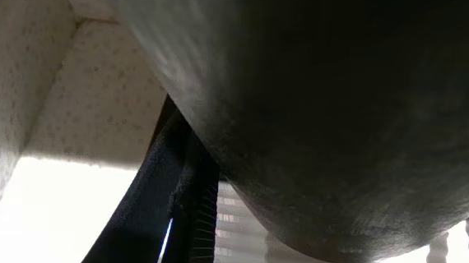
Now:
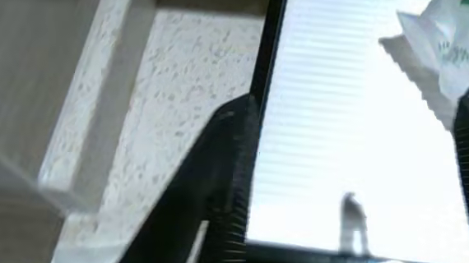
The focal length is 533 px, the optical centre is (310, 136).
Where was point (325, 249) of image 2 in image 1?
out of view
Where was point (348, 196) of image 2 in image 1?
out of view
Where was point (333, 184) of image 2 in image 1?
out of view
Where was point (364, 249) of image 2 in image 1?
out of view
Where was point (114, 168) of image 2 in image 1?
out of view
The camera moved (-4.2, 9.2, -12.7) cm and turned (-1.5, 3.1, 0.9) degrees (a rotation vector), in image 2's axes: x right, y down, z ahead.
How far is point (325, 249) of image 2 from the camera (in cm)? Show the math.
In image 1: out of view, so can't triangulate
Depth: about 22.5 cm
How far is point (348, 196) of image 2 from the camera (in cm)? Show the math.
In image 1: out of view, so can't triangulate
Depth: about 23.6 cm
